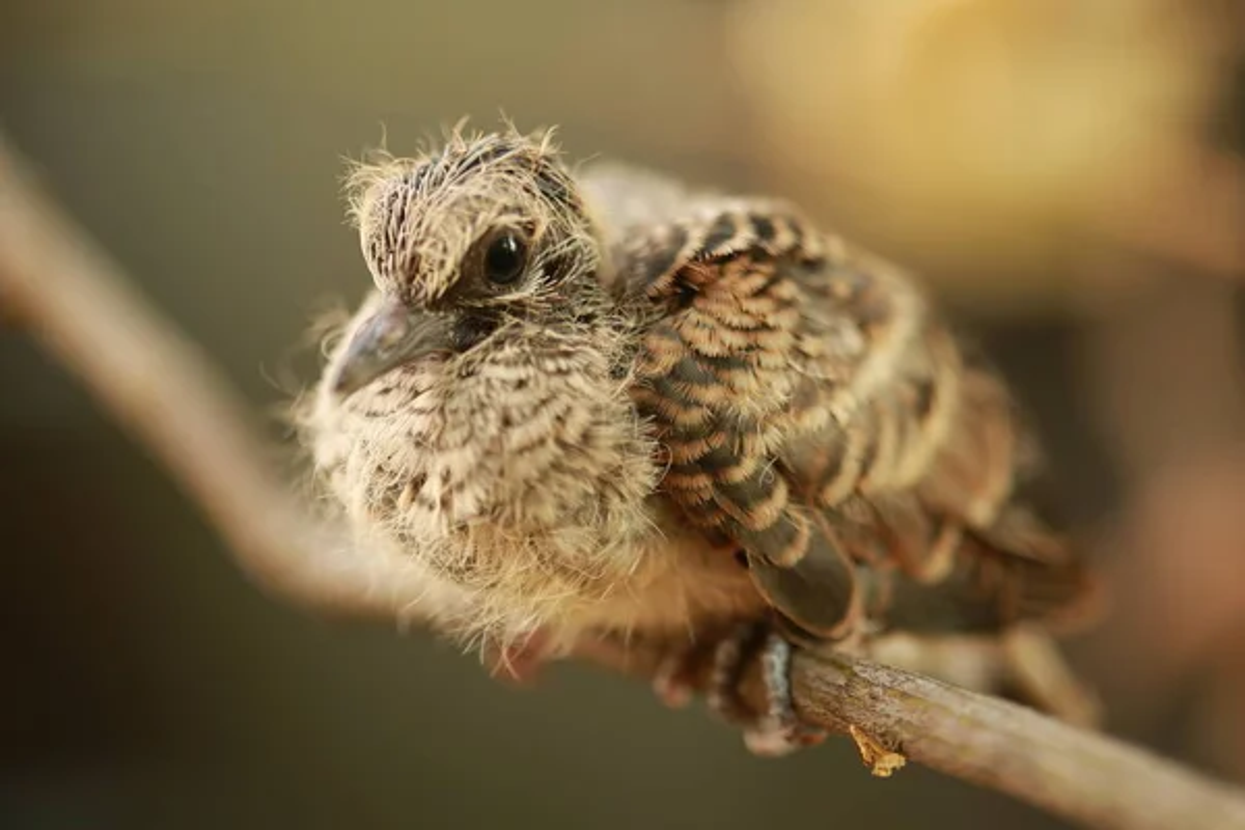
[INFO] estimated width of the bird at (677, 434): 5.2 cm
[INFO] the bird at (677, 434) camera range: 15.8 cm
